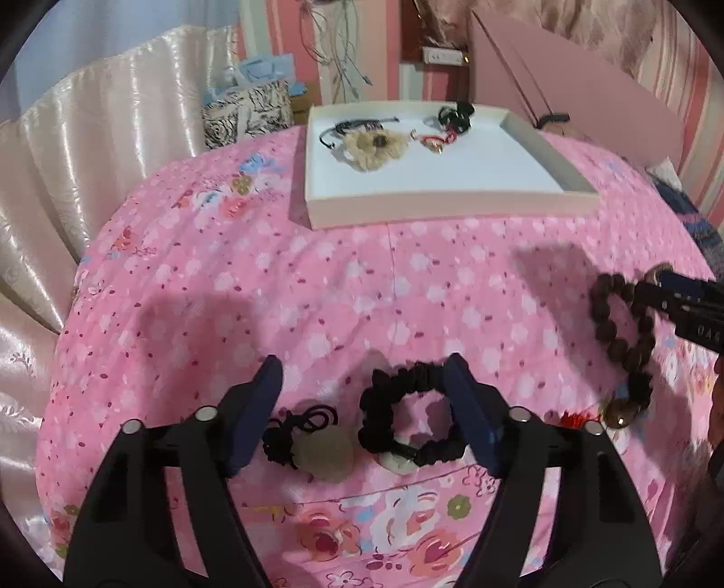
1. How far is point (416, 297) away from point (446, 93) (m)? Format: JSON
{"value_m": 1.055}
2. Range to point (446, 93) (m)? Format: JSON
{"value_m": 0.858}
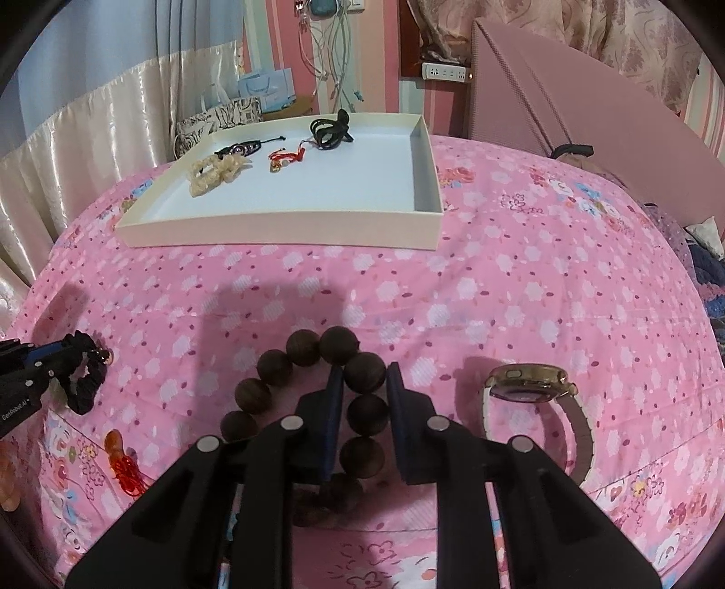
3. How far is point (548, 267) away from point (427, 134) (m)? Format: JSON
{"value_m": 0.189}
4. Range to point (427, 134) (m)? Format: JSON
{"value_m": 0.261}
